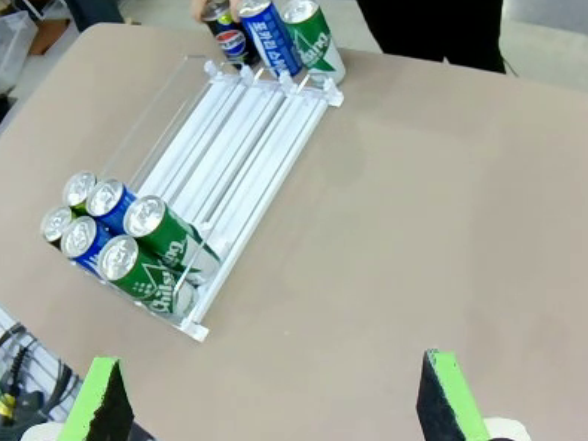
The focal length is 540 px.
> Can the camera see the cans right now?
yes
